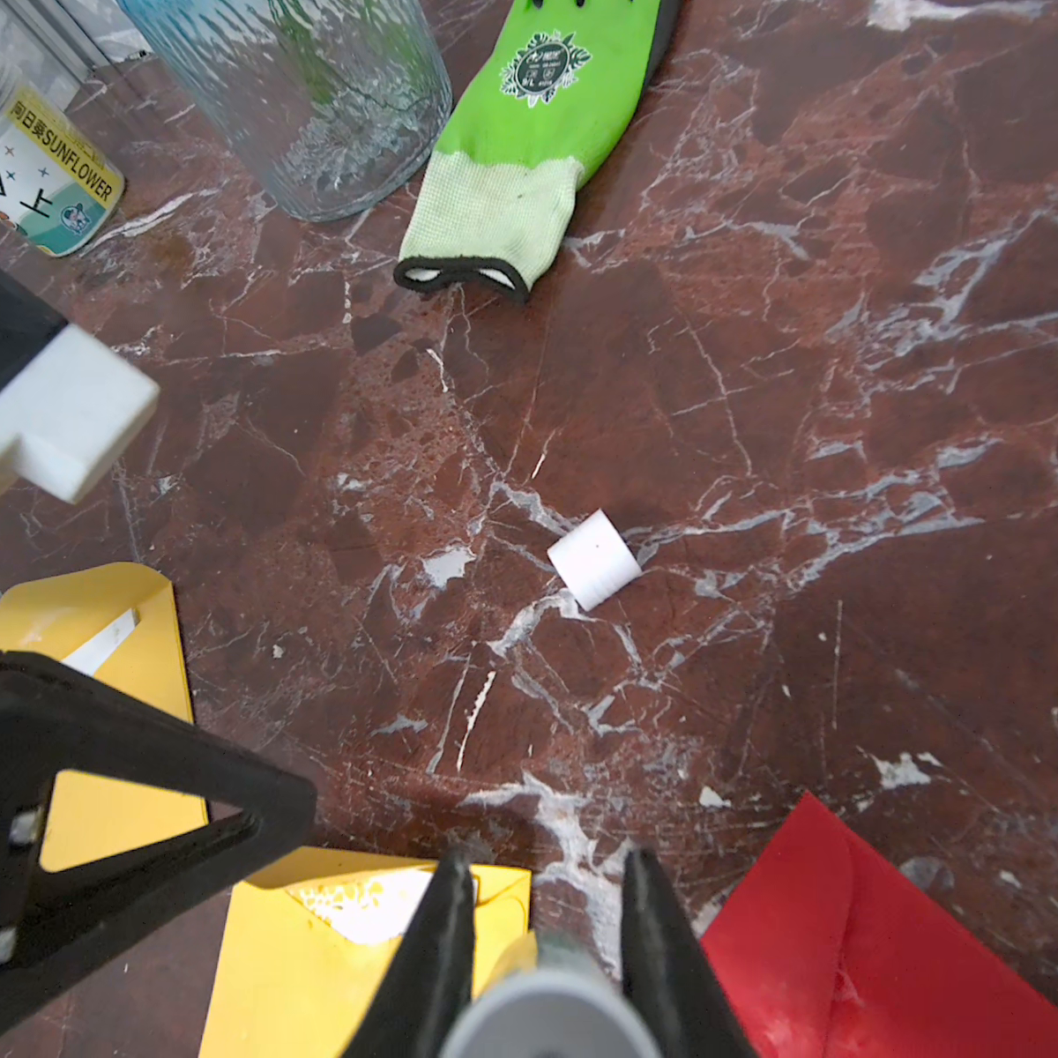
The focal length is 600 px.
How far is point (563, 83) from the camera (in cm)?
29.1
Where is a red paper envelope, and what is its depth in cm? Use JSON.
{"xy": [861, 953], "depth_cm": 14.5}
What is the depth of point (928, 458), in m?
0.187
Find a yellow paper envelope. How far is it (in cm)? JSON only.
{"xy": [311, 963], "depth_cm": 18.9}
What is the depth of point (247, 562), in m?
0.265
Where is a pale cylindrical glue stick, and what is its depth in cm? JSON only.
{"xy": [546, 1012], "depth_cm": 6.6}
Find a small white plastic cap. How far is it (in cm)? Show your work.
Pixel: (592, 560)
Opposite edges: (571, 531), (615, 592)
Apparent span = √((615 − 571)² + (592 − 531)²) = 75 px
Physical span ≈ 2.3 cm
Distance = focal length × physical span / apparent span = 600 × 2.3 / 75 = 18.4 cm
